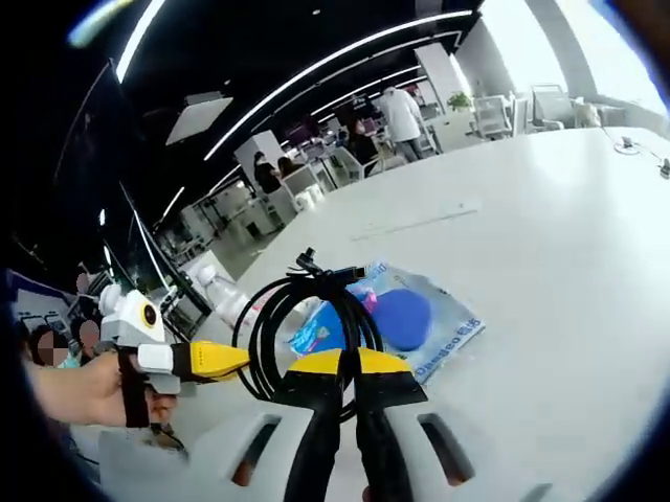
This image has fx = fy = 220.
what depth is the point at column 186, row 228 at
163.9 in
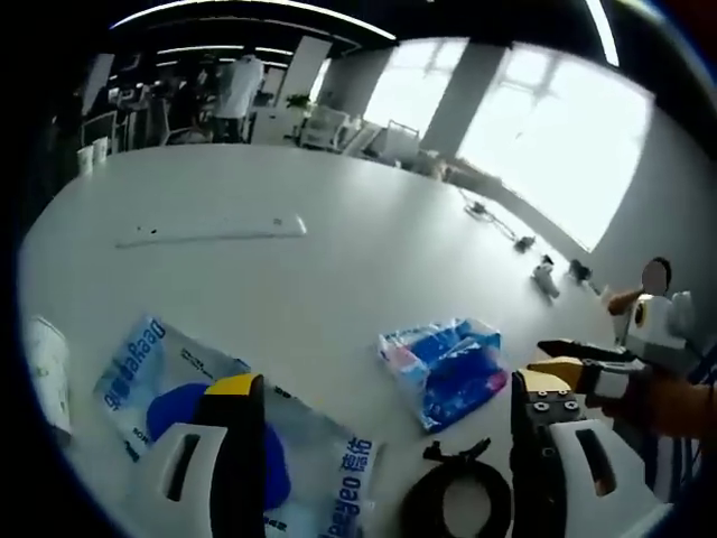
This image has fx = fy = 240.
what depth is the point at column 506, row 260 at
23.4 in
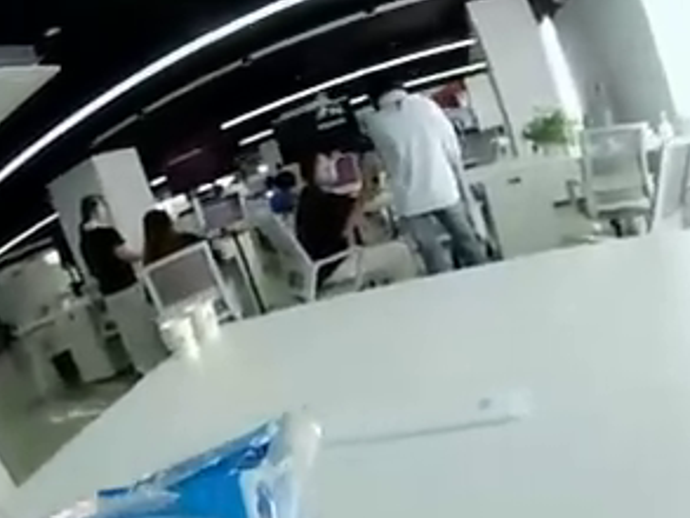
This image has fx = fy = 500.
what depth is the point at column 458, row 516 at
13.5 in
